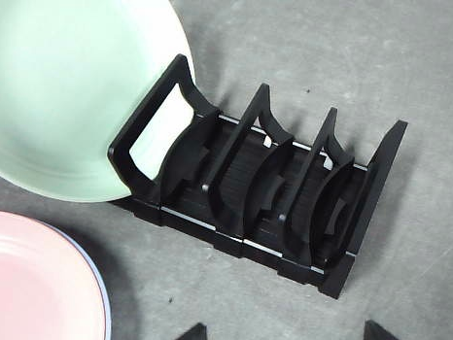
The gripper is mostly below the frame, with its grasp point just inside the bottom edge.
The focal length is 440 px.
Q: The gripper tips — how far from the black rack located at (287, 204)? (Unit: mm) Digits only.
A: 169
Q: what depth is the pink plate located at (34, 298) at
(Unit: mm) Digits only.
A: 316
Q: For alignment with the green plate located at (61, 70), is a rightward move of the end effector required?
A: no
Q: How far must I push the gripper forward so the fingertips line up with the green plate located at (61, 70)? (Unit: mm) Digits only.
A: 240
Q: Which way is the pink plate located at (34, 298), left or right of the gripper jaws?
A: left
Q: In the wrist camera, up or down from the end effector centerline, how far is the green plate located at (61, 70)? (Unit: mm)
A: up by 66
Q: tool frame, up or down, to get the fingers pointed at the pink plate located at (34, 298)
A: down
